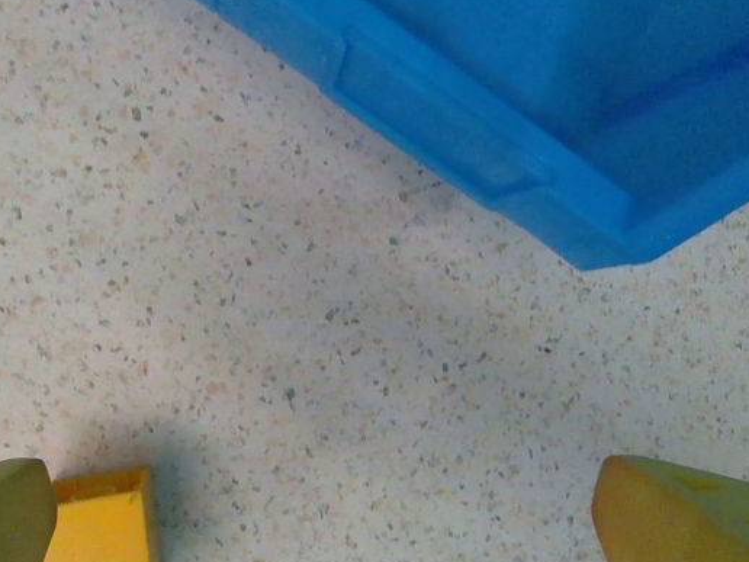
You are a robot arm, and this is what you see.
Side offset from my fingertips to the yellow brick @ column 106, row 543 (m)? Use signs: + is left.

0.059

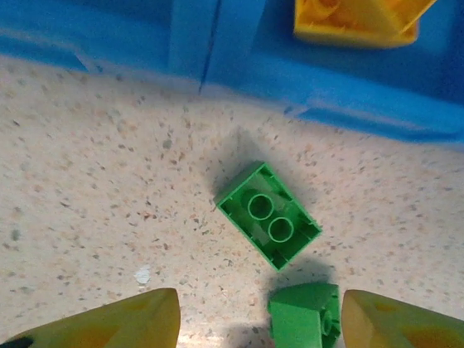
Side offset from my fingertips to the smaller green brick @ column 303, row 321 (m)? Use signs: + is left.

-0.023

